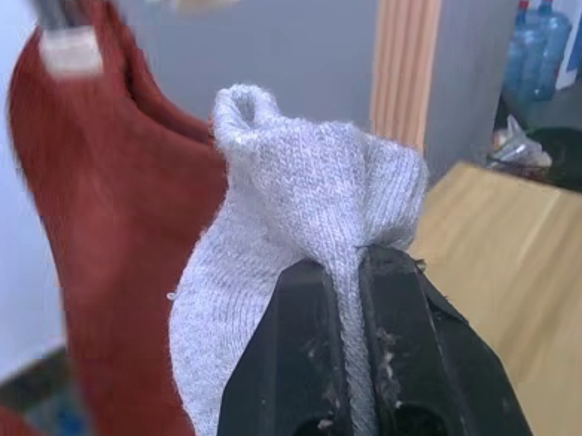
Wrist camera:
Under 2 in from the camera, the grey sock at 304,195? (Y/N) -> N
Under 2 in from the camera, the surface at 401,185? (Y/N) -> N
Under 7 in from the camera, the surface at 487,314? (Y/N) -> N
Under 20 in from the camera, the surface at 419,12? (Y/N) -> Y
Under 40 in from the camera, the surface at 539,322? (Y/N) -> Y
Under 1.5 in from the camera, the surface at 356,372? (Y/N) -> N
